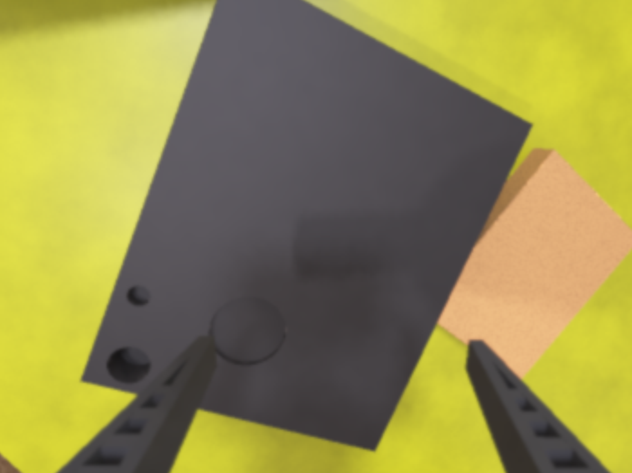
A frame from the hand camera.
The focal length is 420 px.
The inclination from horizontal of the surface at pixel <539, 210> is 0°.
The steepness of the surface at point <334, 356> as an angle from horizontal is 0°.
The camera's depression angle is 75°.
